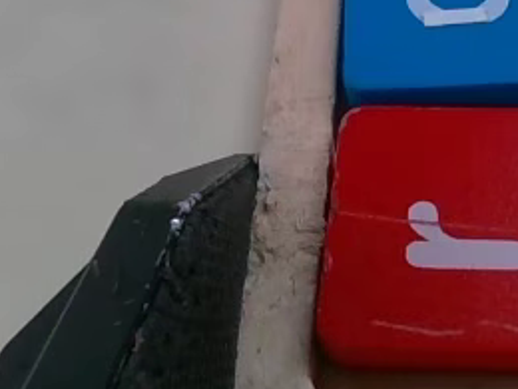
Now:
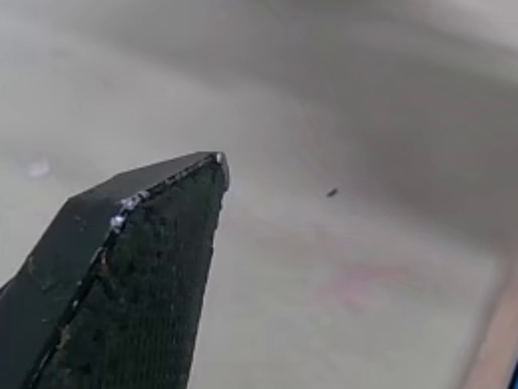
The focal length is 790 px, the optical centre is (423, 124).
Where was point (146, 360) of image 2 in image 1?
on the gripper
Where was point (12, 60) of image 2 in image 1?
out of view
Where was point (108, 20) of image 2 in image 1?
out of view
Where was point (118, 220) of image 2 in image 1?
on the gripper
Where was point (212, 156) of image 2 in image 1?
on the gripper
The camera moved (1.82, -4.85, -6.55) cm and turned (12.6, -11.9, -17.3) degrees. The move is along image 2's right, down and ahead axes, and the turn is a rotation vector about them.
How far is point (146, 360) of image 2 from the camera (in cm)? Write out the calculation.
Same point in image 1: it moves with the camera, so can't triangulate
Estimated depth ≈ 7.6 cm
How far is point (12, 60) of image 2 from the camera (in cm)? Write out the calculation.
Same point in image 1: out of view, so can't triangulate
Estimated depth ≈ 24.1 cm
